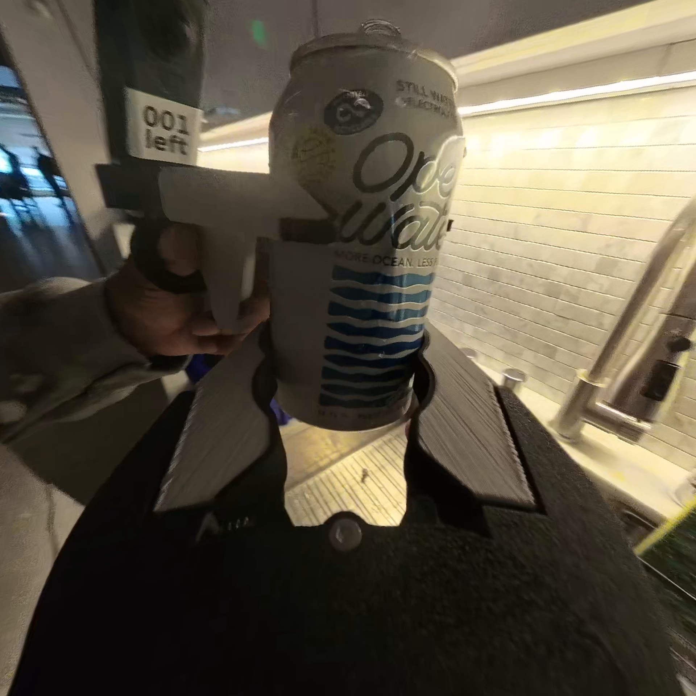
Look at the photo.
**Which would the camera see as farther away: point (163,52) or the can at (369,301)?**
Point (163,52).

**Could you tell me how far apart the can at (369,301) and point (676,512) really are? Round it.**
58 centimeters.

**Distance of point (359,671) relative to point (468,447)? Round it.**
5 centimeters.

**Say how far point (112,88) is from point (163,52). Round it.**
3 centimeters.

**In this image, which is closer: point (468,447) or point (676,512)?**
Point (468,447).

